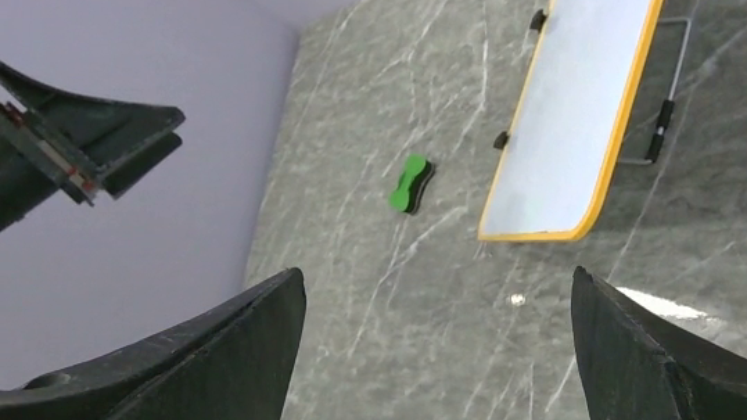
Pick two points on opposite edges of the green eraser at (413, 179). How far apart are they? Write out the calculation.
Physical span ≈ 7.4 cm
Edges: (399, 211), (423, 158)
Span in pixels = √((423 − 399)² + (211 − 158)²) = 58 px
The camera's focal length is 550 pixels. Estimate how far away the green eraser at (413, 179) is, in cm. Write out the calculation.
Distance from the camera = focal length × physical span / span in pixels = 550 × 7.4 / 58 = 70.2 cm
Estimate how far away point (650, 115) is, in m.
0.522
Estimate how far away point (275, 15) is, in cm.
102.9
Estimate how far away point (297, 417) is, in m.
0.735
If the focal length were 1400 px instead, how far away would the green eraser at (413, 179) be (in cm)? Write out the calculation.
Distance from the camera = focal length × physical span / span in pixels = 1400 × 7.4 / 58 = 178.6 cm
